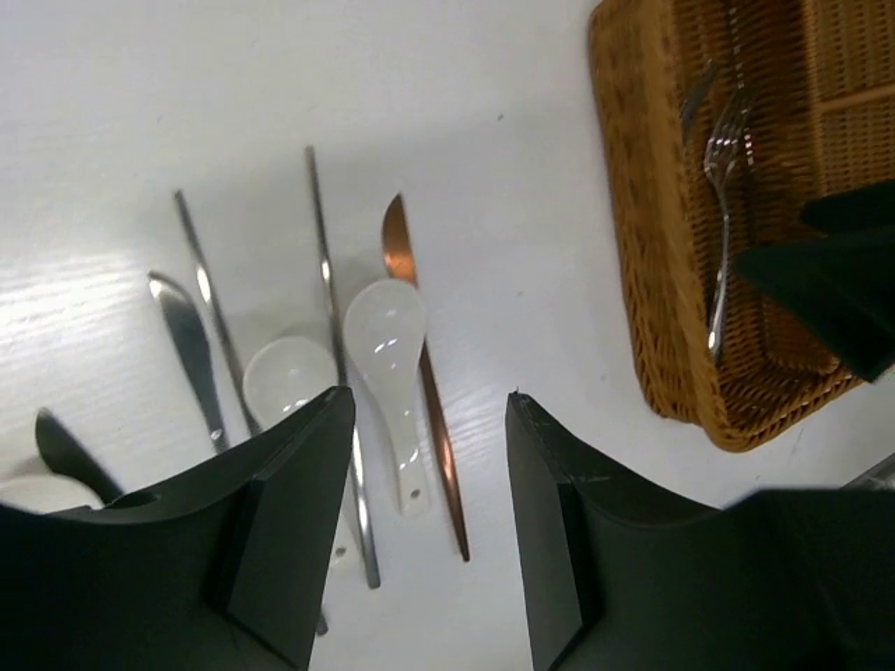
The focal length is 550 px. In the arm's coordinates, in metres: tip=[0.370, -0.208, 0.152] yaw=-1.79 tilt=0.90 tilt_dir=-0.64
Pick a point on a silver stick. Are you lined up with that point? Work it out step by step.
Silver stick: at (333, 315)
Going straight down, the gripper lands at: (320, 356)
Error right in the image ≈ 0.011 m
Error up in the image ≈ 0.019 m
Image right, in the arm's axes = (cos(yaw), sin(yaw)) = (cos(-1.79), sin(-1.79)) = (-0.217, -0.976)
Image up, in the arm's axes = (-sin(yaw), cos(yaw)) = (0.976, -0.217)
Move = error right × image right + error up × image up = 0.011 × (-0.217, -0.976) + 0.019 × (0.976, -0.217) = (0.016, -0.015) m
Target = tip + move = (0.370, -0.208) + (0.016, -0.015) = (0.386, -0.223) m
Length of the move = √(0.016² + (-0.015)²) = 0.022 m
Lined up (within 0.02 m)? 0.022 ≥ 0.02, so no
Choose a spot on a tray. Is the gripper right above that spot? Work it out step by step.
Tray: at (657, 252)
Going straight down, the gripper lands at: (320, 356)
Error right in the image ≈ 0.187 m
Error up in the image ≈ 0.054 m
Image right, in the arm's axes = (cos(yaw), sin(yaw)) = (cos(-1.79), sin(-1.79)) = (-0.217, -0.976)
Image up, in the arm's axes = (-sin(yaw), cos(yaw)) = (0.976, -0.217)
Move = error right × image right + error up × image up = 0.187 × (-0.217, -0.976) + 0.054 × (0.976, -0.217) = (0.012, -0.194) m
Target = tip + move = (0.370, -0.208) + (0.012, -0.194) = (0.382, -0.402) m
Length of the move = √(0.012² + (-0.194)²) = 0.194 m
Lined up (within 0.02 m)? 0.194 ≥ 0.02, so no
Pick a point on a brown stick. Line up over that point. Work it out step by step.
Brown stick: at (438, 421)
Going straight down, the gripper lands at: (320, 356)
Error right in the image ≈ 0.070 m
Error up in the image ≈ -0.041 m
Image right, in the arm's axes = (cos(yaw), sin(yaw)) = (cos(-1.79), sin(-1.79)) = (-0.217, -0.976)
Image up, in the arm's axes = (-sin(yaw), cos(yaw)) = (0.976, -0.217)
Move = error right × image right + error up × image up = 0.070 × (-0.217, -0.976) + (-0.041) × (0.976, -0.217) = (-0.055, -0.059) m
Target = tip + move = (0.370, -0.208) + (-0.055, -0.059) = (0.315, -0.267) m
Length of the move = √((-0.055)² + (-0.059)²) = 0.081 m
Already lined up (within 0.02 m)? 0.081 ≥ 0.02, so no
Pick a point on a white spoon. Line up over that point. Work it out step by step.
White spoon: at (386, 336)
Going straight down, the gripper lands at: (320, 356)
Error right in the image ≈ 0.034 m
Error up in the image ≈ 0.009 m
Image right, in the arm's axes = (cos(yaw), sin(yaw)) = (cos(-1.79), sin(-1.79)) = (-0.217, -0.976)
Image up, in the arm's axes = (-sin(yaw), cos(yaw)) = (0.976, -0.217)
Move = error right × image right + error up × image up = 0.034 × (-0.217, -0.976) + 0.009 × (0.976, -0.217) = (0.001, -0.035) m
Target = tip + move = (0.370, -0.208) + (0.001, -0.035) = (0.371, -0.243) m
Length of the move = √(0.001² + (-0.035)²) = 0.035 m
Already lined up (within 0.02 m)? 0.035 ≥ 0.02, so no
